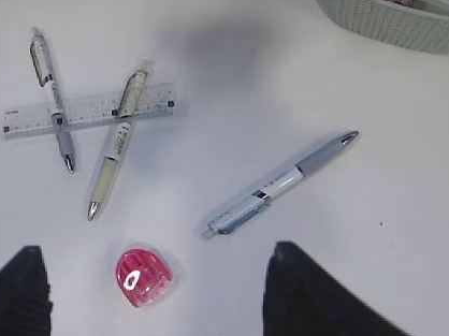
Spin the picture a full turn in its own plane. Which side of the blue pen at (279, 185) is the pink sharpener at (143, 279) on then, left or right? left
Someone behind the camera is looking at the blue pen at (279, 185). Which way should they turn their head to see the ruler at (89, 111), left or right? left
If you crop this photo a little at a time from the top edge, which of the pink sharpener at (143, 279) or the blue pen at (279, 185) gets cut off first? the blue pen
